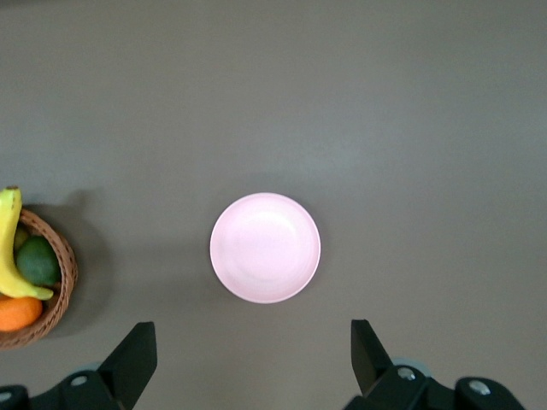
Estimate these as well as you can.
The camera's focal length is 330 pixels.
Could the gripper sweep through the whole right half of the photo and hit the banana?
No.
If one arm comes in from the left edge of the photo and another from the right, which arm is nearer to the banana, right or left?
Left.
